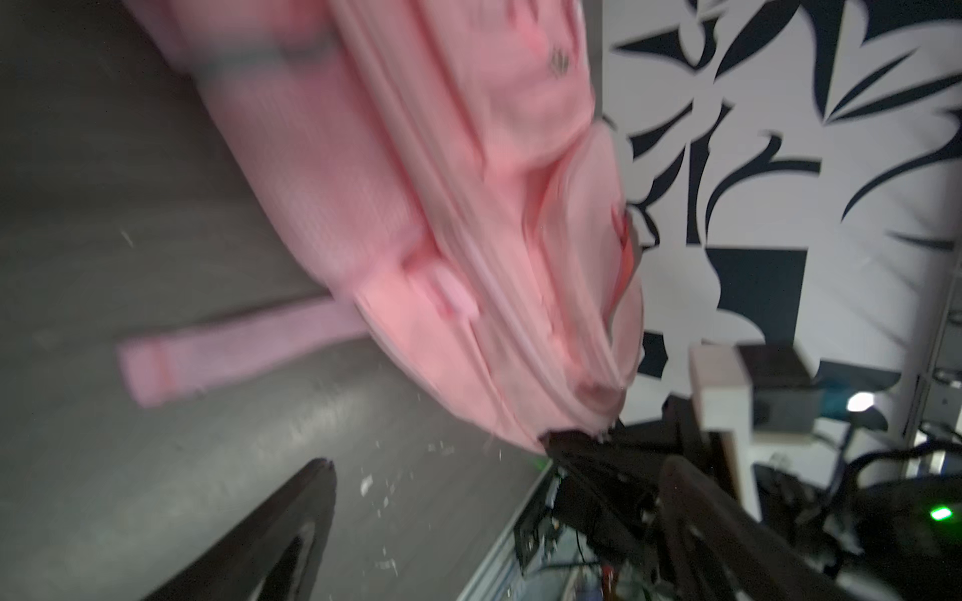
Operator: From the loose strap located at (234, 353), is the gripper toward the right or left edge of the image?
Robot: Right
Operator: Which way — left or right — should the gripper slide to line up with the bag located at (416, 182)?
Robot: Left
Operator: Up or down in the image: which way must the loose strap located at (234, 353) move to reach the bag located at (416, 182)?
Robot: Up
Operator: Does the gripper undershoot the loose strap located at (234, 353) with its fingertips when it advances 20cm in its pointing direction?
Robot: No
